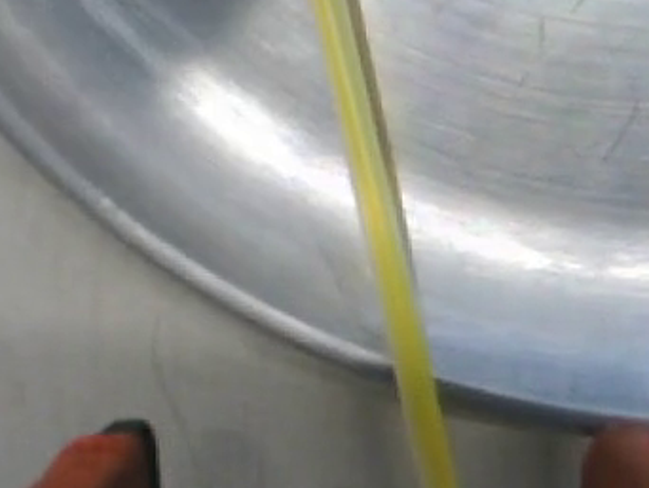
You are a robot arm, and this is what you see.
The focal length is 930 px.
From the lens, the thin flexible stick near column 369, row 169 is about 13.6 cm away.
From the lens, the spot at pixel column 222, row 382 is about 15.0 cm away.
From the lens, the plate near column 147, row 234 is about 13.7 cm away.
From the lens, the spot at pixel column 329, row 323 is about 13.5 cm away.
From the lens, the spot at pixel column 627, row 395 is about 12.4 cm away.
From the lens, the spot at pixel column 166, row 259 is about 13.7 cm away.
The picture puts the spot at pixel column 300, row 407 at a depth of 14.7 cm.
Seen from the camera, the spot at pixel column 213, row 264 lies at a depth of 13.7 cm.
